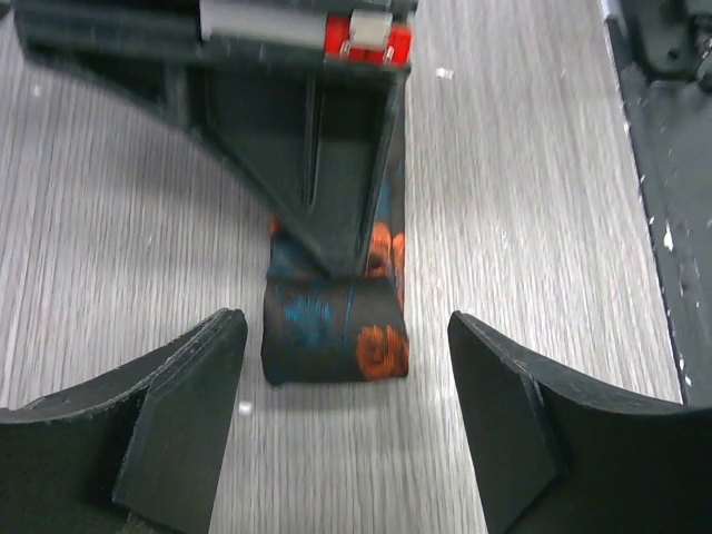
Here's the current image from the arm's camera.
Checking the grey wood-grain table at <111, 223> against the surface at <525, 367>, the one with less depth is the surface at <525, 367>.
The surface at <96, 276> and the grey wood-grain table at <111, 223> are 0.9 inches apart.
The extra depth of the surface at <648, 77> over the surface at <482, 250> is 1.3 inches.
Comparing the surface at <475, 226> and the surface at <305, 508>, the more distant object is the surface at <475, 226>.
In this image, the depth of the surface at <58, 270> is roughly 7.1 inches.
The picture puts the surface at <96, 276> at a depth of 7.1 inches.
